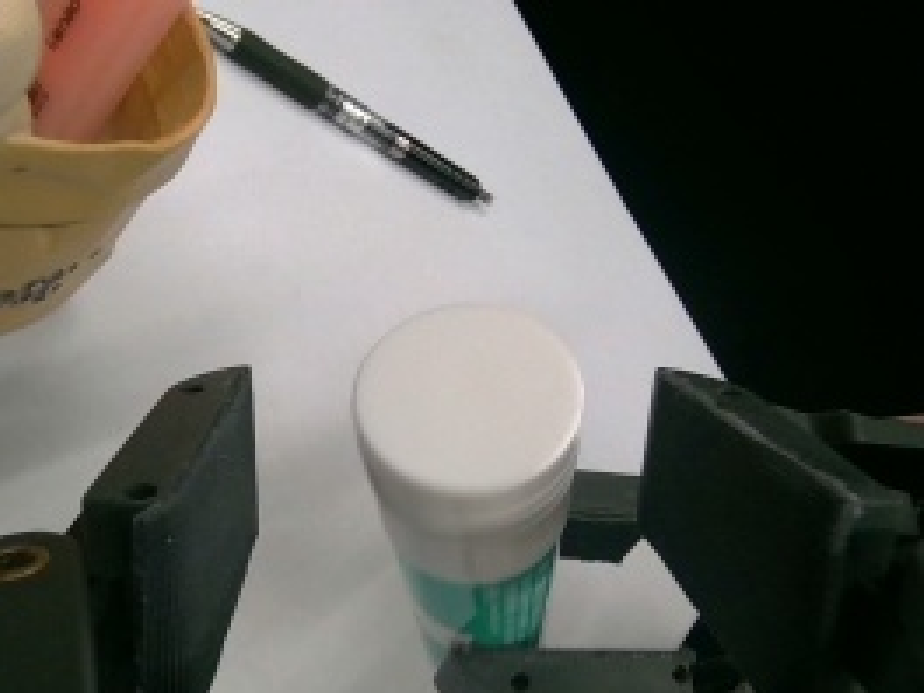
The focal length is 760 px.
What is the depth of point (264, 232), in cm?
25.5
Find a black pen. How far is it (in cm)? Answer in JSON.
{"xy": [243, 43], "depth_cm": 27.0}
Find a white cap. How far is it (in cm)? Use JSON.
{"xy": [467, 393], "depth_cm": 8.8}
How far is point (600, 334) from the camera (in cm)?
39.1
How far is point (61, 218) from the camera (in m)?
0.136
